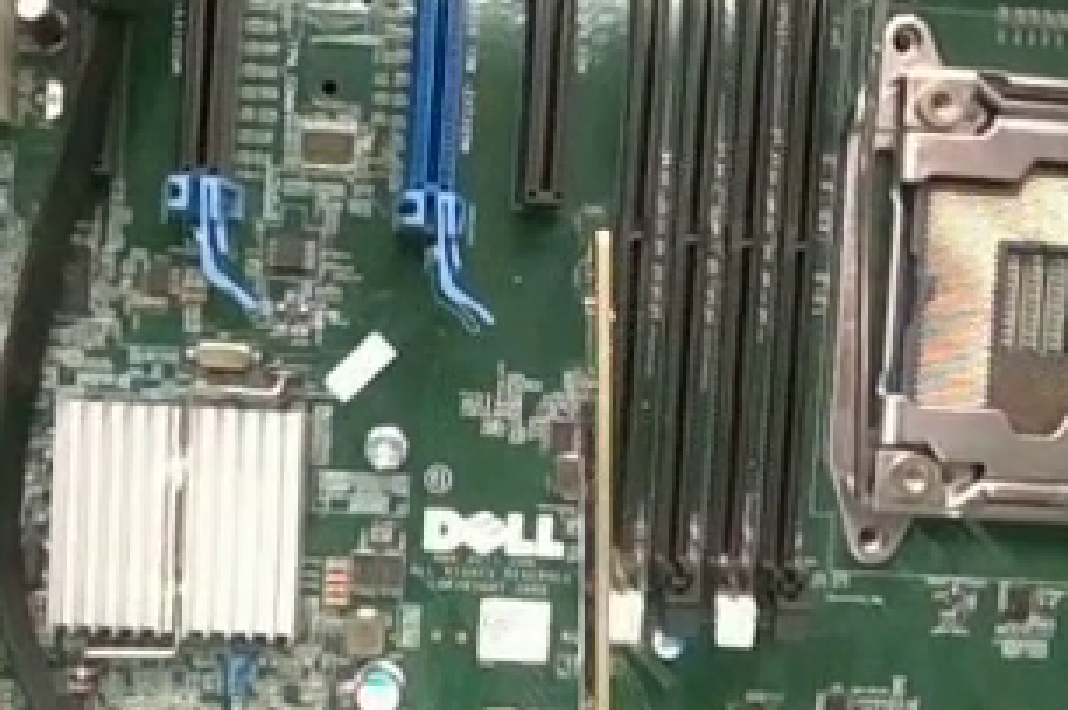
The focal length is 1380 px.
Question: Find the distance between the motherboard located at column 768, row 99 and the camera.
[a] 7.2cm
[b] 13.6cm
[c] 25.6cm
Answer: c

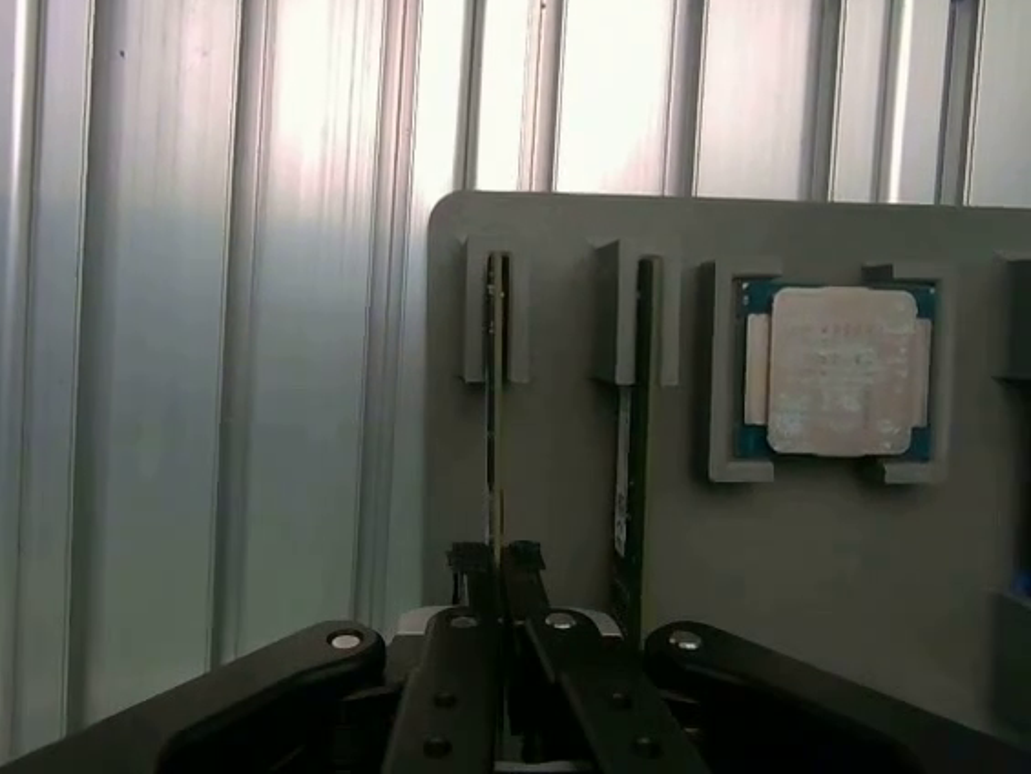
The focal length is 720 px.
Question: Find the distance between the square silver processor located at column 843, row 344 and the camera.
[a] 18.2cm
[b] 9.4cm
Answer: a

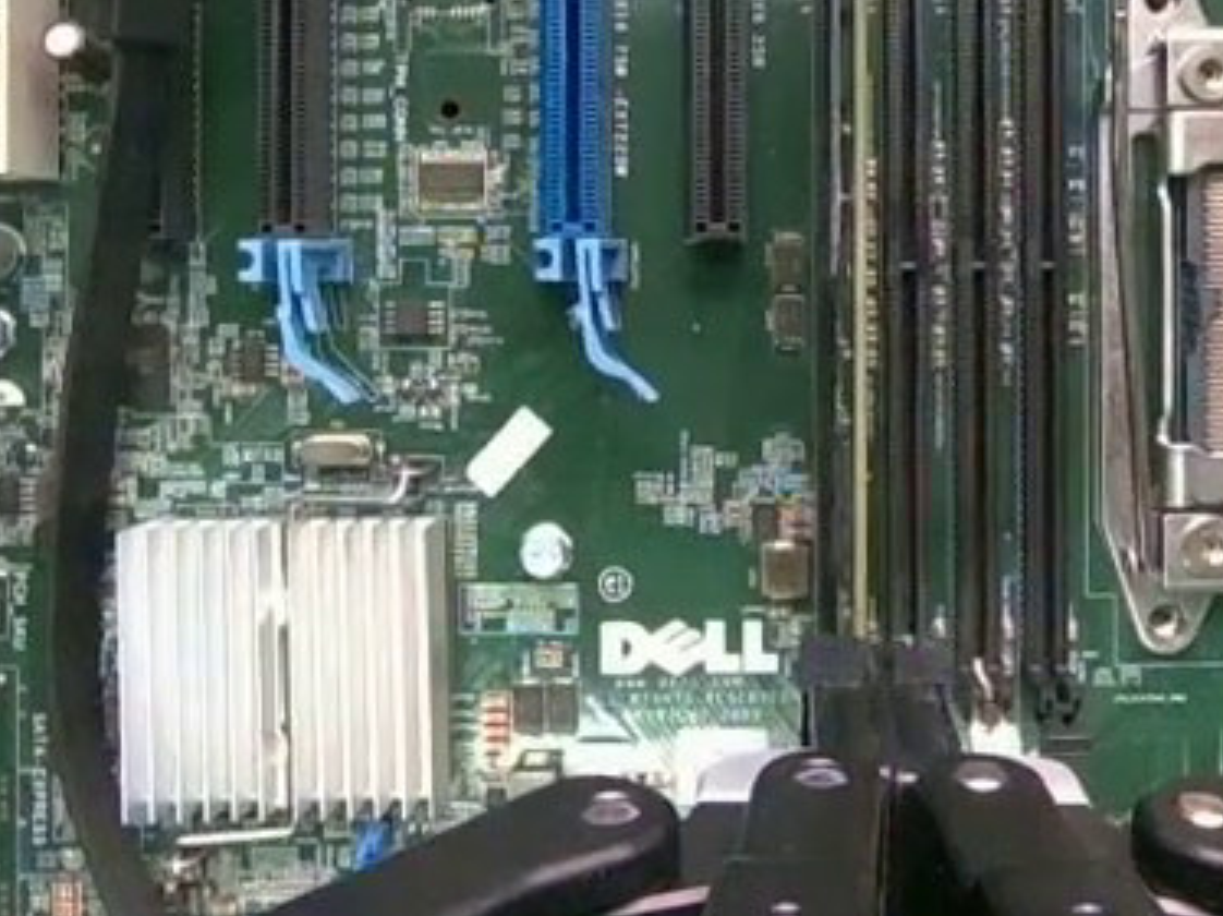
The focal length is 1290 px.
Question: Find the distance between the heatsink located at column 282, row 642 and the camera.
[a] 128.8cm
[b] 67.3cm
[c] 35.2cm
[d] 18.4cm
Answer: d

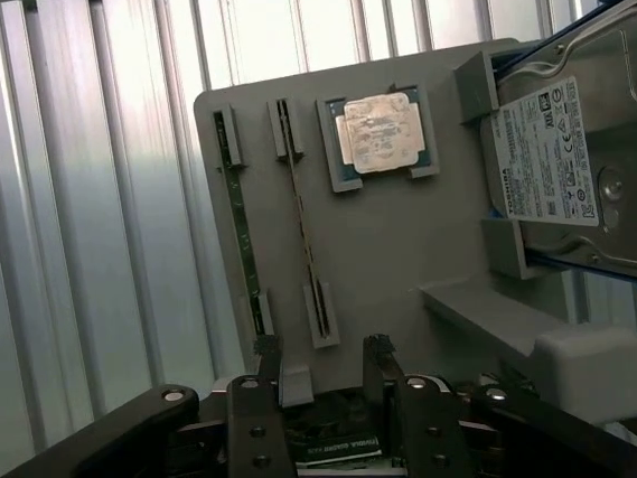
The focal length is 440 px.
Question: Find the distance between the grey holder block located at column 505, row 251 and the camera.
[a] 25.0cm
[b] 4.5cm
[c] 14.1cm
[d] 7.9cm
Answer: a

